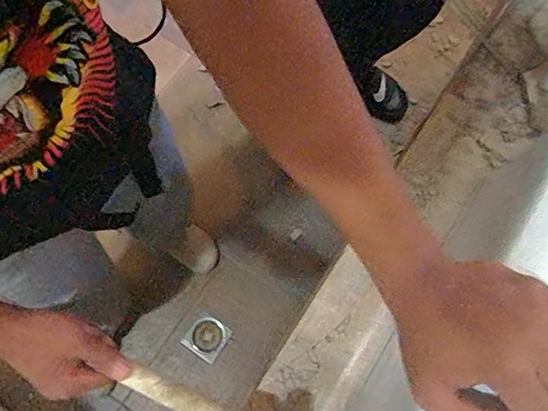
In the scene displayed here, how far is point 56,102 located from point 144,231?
2.901 feet

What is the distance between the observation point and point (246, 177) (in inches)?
54.37

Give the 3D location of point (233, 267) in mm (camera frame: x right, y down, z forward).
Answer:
(-122, 186, 1320)

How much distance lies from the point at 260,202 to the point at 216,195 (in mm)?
141

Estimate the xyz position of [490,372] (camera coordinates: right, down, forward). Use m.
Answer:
(0.114, 0.088, 0.232)

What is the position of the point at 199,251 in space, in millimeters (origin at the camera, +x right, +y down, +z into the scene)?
(-205, 126, 1215)

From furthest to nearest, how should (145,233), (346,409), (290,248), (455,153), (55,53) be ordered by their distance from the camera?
(290,248) > (145,233) > (455,153) > (346,409) > (55,53)

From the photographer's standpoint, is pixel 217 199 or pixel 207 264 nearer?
pixel 207 264

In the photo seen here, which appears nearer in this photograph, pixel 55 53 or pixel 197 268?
pixel 55 53

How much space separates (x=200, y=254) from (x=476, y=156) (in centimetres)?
87.0

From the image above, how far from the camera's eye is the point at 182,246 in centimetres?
121.6

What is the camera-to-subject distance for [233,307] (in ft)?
4.179

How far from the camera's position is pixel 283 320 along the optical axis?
125.7cm

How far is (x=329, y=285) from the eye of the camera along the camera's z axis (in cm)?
43.8

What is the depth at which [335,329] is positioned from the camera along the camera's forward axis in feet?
1.391

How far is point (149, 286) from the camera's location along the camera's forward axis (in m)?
1.184

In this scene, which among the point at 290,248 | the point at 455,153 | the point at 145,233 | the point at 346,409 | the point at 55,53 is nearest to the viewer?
the point at 55,53

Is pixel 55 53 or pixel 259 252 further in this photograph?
pixel 259 252

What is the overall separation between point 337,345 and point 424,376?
16.7 centimetres

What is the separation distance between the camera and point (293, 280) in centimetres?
129.6

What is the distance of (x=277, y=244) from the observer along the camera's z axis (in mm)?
1331

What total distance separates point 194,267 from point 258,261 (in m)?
0.208

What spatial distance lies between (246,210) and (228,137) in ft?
0.772
